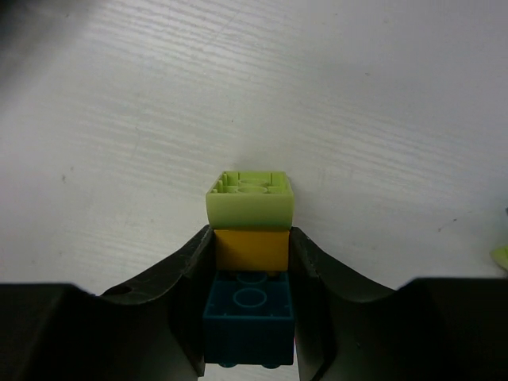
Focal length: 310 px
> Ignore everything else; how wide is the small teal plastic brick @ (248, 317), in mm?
29 mm.
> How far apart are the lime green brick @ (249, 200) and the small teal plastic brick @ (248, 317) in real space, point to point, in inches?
1.6 in.
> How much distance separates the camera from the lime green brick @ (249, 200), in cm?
11.8 cm.
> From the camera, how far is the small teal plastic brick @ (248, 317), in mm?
100 mm.
